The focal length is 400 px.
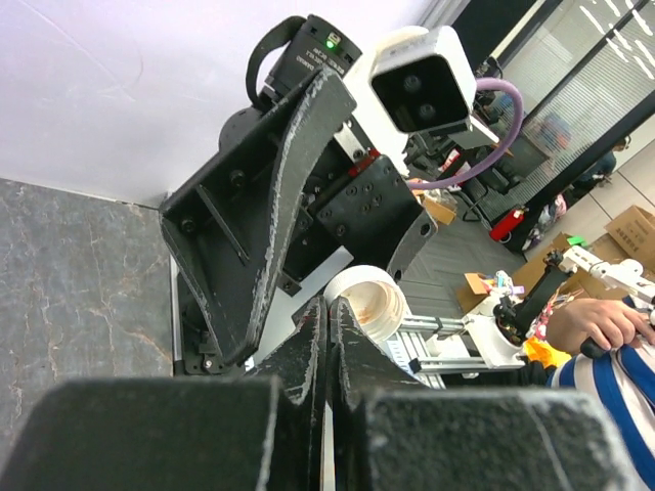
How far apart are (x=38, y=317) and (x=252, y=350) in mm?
554

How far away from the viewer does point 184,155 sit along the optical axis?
775 mm

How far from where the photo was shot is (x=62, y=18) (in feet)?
1.817

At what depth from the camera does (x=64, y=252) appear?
621mm

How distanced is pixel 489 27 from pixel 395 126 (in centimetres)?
72.5

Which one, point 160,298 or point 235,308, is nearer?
point 235,308

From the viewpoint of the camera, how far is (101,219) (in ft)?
2.293

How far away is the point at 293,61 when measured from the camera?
246 millimetres

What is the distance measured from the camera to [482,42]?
796 mm

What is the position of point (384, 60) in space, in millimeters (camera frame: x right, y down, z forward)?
(26, -97, 207)

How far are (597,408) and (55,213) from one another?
79.1 centimetres

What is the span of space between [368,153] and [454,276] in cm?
279.4

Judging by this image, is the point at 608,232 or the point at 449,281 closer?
the point at 449,281

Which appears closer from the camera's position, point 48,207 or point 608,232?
point 48,207

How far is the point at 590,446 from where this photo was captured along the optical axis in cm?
3.1

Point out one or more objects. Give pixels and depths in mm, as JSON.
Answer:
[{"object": "held cap", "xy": [370, 301], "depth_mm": 152}]

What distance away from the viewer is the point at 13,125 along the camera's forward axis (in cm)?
63.4

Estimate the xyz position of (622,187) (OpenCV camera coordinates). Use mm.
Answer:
(2616, -537, 3588)
